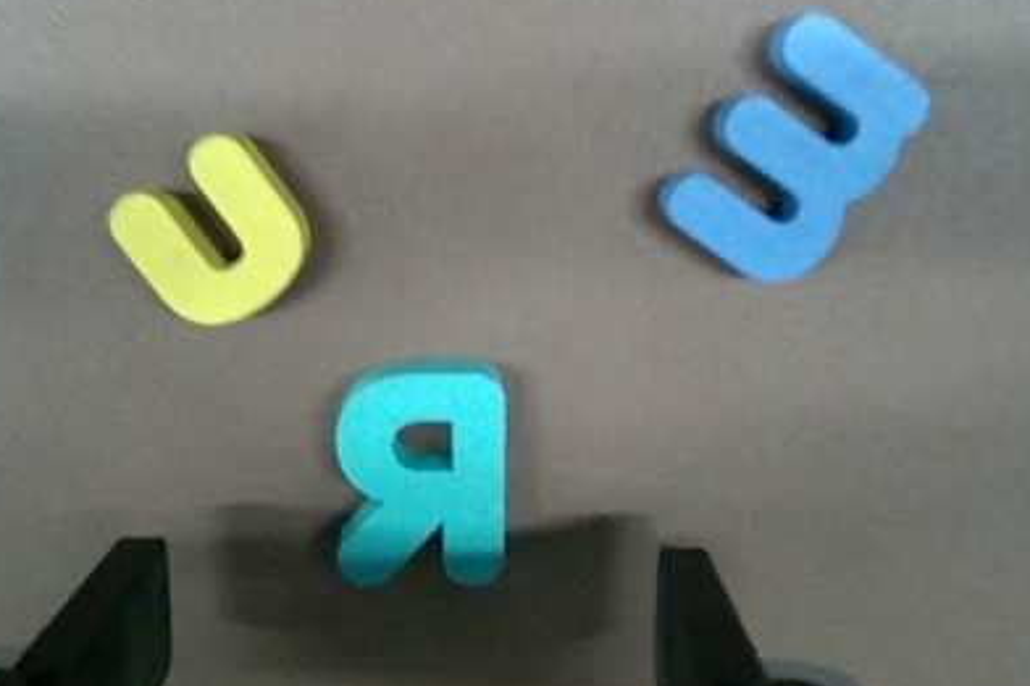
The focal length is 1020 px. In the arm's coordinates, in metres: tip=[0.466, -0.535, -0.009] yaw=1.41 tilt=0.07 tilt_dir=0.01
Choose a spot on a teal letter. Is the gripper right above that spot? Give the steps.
Teal letter: pixel (421, 474)
Going straight down, the gripper lands at: (412, 607)
Gap right in the image ~ 0.003 m
Gap up in the image ~ 0.026 m
Image right, in the arm's axes = (cos(yaw), sin(yaw)) = (cos(1.41), sin(1.41)) = (0.160, 0.987)
Image up, in the arm's axes = (-sin(yaw), cos(yaw)) = (-0.987, 0.160)
Move = gap right * image right + gap up * image up = 0.003 * (0.160, 0.987) + 0.026 * (-0.987, 0.160) = (-0.025, 0.007) m
Goal = tip + move = (0.466, -0.535) + (-0.025, 0.007) = (0.441, -0.528) m
Distance to move = sqrt((-0.025)**2 + 0.007**2) = 0.026 m
Lined up (within 0.02 m)? 0.026 >= 0.02, so no
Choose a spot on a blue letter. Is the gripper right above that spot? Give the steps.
Blue letter: pixel (797, 145)
Going straight down, the gripper lands at: (412, 607)
Gap right in the image ~ 0.058 m
Gap up in the image ~ 0.074 m
Image right, in the arm's axes = (cos(yaw), sin(yaw)) = (cos(1.41), sin(1.41)) = (0.160, 0.987)
Image up, in the arm's axes = (-sin(yaw), cos(yaw)) = (-0.987, 0.160)
Move = gap right * image right + gap up * image up = 0.058 * (0.160, 0.987) + 0.074 * (-0.987, 0.160) = (-0.064, 0.069) m
Goal = tip + move = (0.466, -0.535) + (-0.064, 0.069) = (0.402, -0.466) m
Distance to move = sqrt((-0.064)**2 + 0.069**2) = 0.094 m
Lined up (within 0.02 m)? 0.094 >= 0.02, so no
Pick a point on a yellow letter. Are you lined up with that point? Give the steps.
Yellow letter: pixel (245, 277)
Going straight down, the gripper lands at: (412, 607)
Gap right in the image ~ -0.021 m
Gap up in the image ~ 0.057 m
Image right, in the arm's axes = (cos(yaw), sin(yaw)) = (cos(1.41), sin(1.41)) = (0.160, 0.987)
Image up, in the arm's axes = (-sin(yaw), cos(yaw)) = (-0.987, 0.160)
Move = gap right * image right + gap up * image up = -0.021 * (0.160, 0.987) + 0.057 * (-0.987, 0.160) = (-0.060, -0.012) m
Goal = tip + move = (0.466, -0.535) + (-0.060, -0.012) = (0.406, -0.547) m
Distance to move = sqrt((-0.060)**2 + (-0.012)**2) = 0.061 m
Lined up (within 0.02 m)? 0.061 >= 0.02, so no
